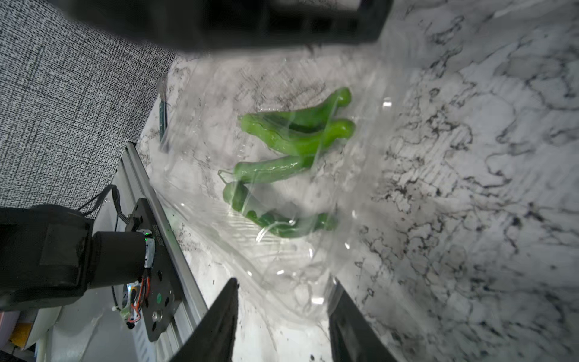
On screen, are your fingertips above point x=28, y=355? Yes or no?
yes
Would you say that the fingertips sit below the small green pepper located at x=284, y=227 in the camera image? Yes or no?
yes
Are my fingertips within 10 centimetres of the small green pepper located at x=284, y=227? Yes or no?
yes
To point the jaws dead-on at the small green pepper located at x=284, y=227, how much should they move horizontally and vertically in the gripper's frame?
right by 0.1 centimetres, down by 2.3 centimetres
